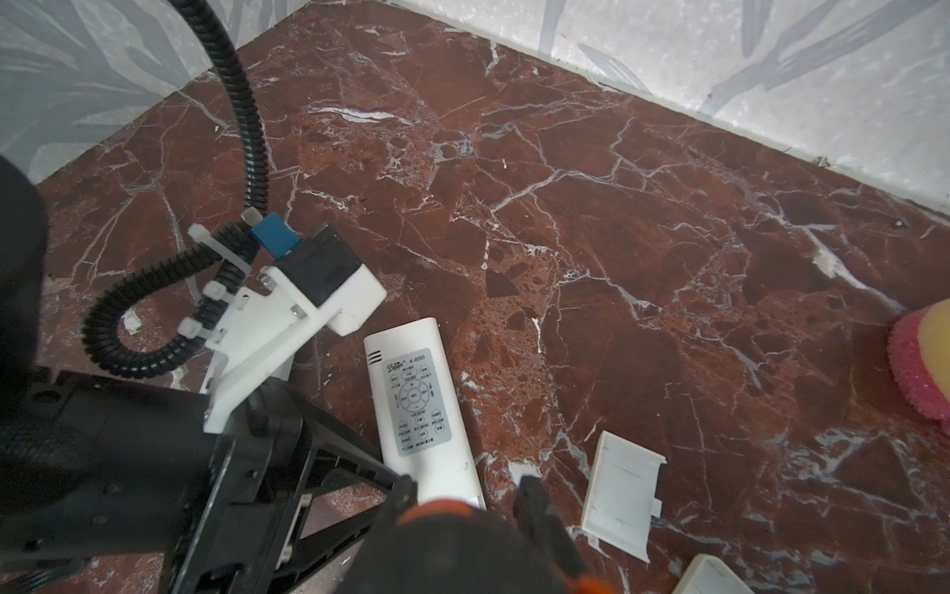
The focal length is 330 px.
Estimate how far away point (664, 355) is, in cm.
24.6
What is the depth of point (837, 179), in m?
0.305
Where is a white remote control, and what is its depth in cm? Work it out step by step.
Pixel: (423, 440)
Endpoints: (379, 433), (460, 411)
Size in pixels = √((460 − 379)² + (433 − 411)²) = 84 px
Physical size ≈ 5.3 cm
Distance from the camera = focal length × physical size ÷ size in pixels = 330 × 5.3 ÷ 84 = 20.8 cm
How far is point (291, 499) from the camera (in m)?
0.128
